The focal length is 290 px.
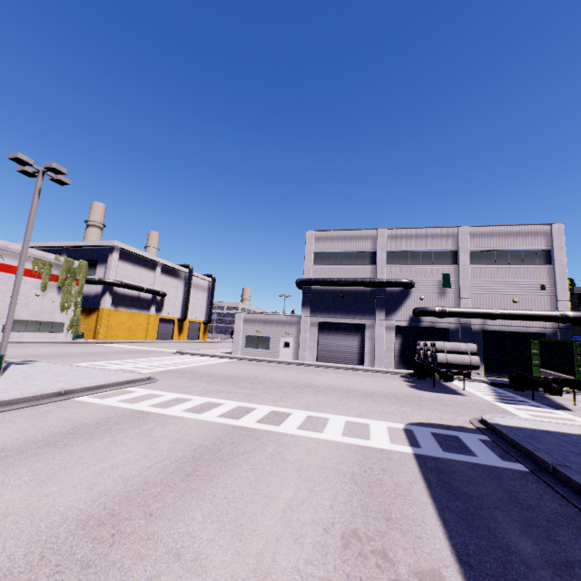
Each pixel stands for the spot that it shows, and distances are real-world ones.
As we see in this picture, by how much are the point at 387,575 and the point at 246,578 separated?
1.75m

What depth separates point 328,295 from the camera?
3244 centimetres

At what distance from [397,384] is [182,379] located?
47.2 ft

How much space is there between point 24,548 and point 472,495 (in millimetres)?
7298

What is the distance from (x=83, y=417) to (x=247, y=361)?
2108 cm

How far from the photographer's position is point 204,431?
8.32 m

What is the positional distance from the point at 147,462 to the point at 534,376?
721 inches

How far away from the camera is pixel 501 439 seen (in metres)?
9.20

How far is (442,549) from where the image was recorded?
4.15 m

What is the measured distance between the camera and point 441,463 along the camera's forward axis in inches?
284

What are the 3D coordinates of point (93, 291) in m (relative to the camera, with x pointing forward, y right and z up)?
(46.62, -31.54, -0.22)

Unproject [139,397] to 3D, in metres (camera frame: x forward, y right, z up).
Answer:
(11.84, -6.16, -4.35)

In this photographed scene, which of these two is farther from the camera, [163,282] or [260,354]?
[163,282]

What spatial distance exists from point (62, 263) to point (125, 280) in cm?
1126

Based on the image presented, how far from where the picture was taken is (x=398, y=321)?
30094mm

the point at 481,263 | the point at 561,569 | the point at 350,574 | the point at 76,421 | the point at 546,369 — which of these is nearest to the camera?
the point at 350,574

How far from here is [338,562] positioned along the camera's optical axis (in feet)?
12.4

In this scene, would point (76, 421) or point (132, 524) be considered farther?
point (76, 421)

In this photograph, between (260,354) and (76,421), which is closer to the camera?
(76,421)

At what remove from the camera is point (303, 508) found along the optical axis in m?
4.91

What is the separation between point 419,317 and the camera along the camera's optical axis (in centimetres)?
2966

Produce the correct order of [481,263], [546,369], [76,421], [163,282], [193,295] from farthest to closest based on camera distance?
[193,295] > [163,282] > [481,263] > [546,369] > [76,421]

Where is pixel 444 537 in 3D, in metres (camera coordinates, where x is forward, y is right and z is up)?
(4.41, 2.34, -3.76)
